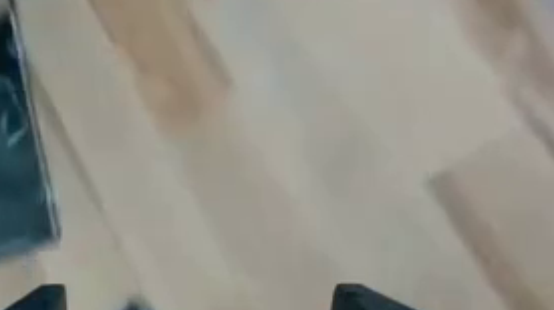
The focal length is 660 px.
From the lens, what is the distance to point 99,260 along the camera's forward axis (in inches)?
12.11

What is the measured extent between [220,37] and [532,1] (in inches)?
5.03

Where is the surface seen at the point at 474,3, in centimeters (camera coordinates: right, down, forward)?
(7.7, -6.0, 28.6)

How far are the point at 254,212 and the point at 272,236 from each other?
1.4 cm

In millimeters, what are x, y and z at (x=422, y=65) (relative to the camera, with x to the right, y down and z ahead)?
(57, -36, 287)

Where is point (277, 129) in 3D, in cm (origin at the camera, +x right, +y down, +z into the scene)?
(-0.1, -1.1, 29.7)

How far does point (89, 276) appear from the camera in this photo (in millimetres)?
307

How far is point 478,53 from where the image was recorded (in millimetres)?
283

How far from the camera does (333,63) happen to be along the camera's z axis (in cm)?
29.7

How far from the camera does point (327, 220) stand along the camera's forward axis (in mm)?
285

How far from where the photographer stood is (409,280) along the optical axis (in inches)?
10.73

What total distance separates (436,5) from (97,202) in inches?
6.87

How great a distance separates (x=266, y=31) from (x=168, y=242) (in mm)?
107

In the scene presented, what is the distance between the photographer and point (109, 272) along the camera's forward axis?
305mm

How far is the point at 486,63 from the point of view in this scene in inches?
11.07

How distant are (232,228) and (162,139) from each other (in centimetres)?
5.6

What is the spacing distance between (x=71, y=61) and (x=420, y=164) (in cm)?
17.9

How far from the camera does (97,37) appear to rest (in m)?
0.330
